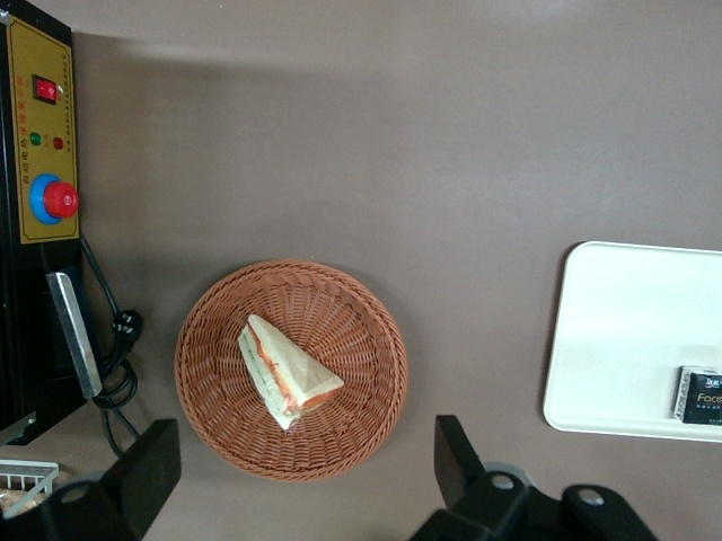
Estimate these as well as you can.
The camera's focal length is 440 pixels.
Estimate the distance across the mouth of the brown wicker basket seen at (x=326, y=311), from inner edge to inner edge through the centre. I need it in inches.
11 inches.

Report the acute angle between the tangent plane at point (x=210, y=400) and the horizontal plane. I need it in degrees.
55 deg.

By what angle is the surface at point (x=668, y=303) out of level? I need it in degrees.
0 deg.

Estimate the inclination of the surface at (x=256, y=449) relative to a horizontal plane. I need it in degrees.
49 deg.

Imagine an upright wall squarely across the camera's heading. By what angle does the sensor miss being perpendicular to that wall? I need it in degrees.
8 deg.

